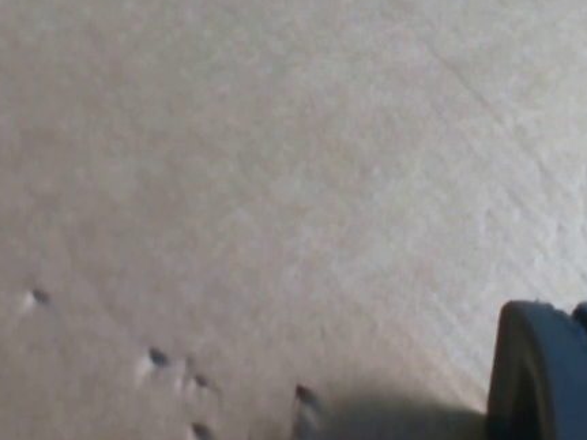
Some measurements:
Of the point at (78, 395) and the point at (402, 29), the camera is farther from the point at (402, 29).
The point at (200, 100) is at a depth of 140 millimetres.
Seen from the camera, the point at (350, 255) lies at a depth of 135 millimetres.
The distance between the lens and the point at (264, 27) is 155 millimetres.
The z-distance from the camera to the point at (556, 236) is 155 millimetres.
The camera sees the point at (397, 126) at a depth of 155 millimetres.
